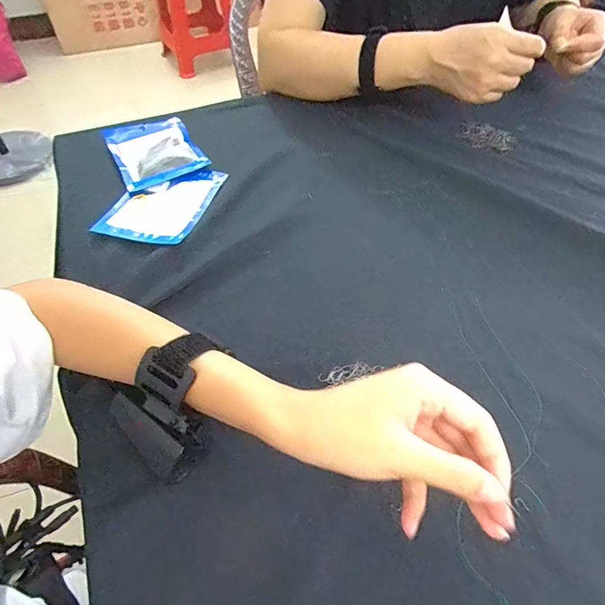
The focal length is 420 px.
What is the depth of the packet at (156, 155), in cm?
55.6
